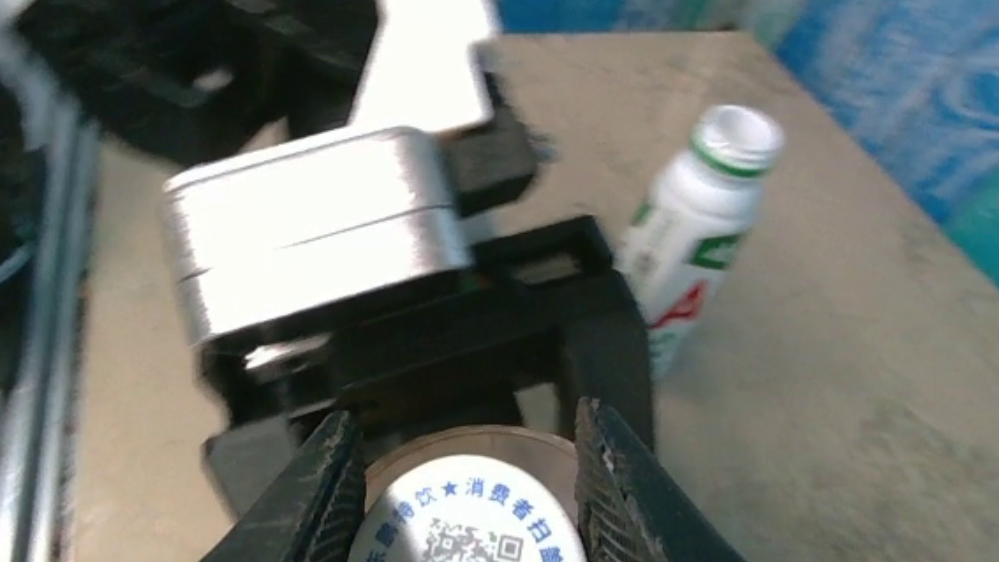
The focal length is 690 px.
fingertips—the white bottle distance?
Around 28.1 centimetres
